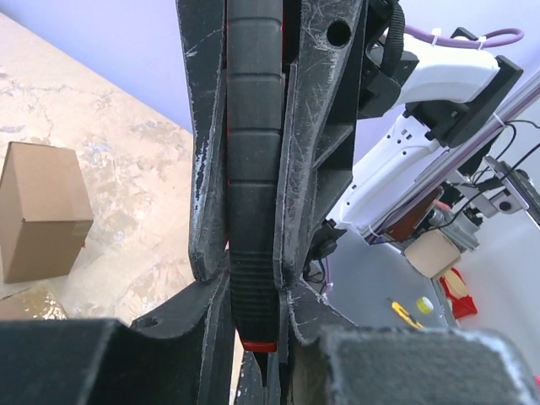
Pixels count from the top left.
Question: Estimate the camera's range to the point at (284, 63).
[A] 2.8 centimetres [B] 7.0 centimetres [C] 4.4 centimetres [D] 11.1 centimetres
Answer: D

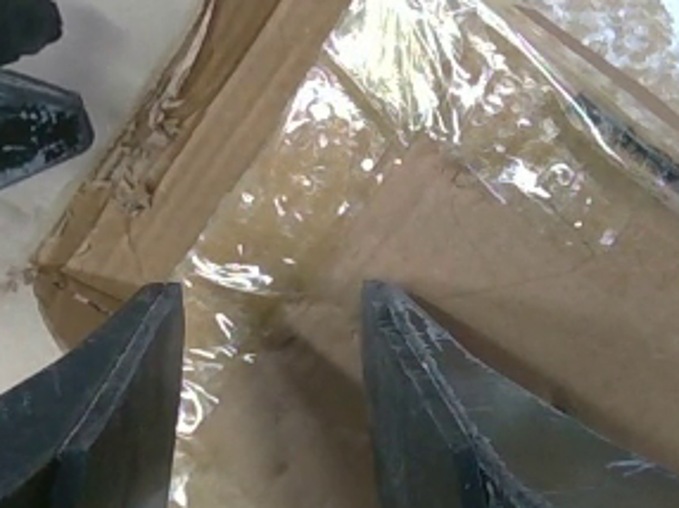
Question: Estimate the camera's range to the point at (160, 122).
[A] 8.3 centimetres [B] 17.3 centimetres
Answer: B

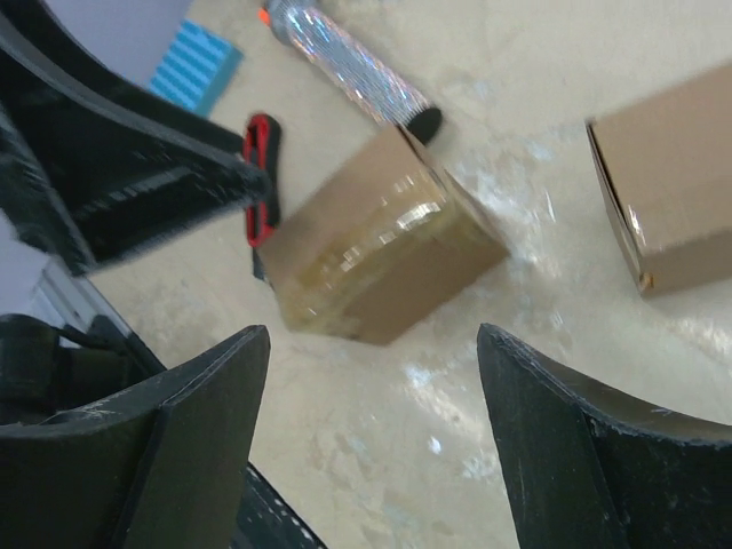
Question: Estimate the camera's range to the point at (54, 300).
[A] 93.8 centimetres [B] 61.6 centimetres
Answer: B

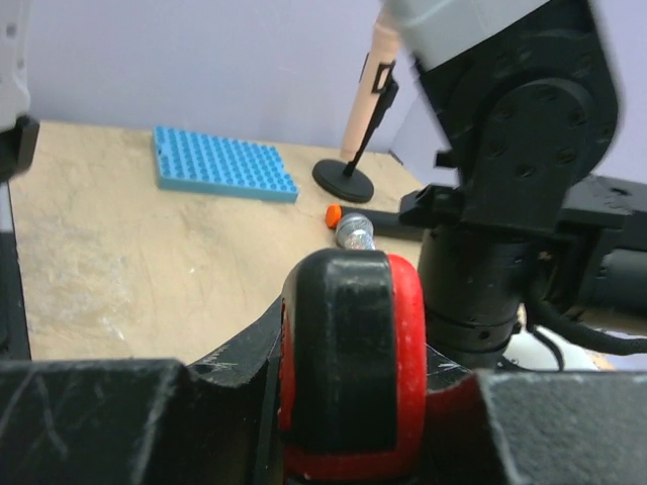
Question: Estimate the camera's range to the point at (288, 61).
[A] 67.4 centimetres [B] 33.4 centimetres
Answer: A

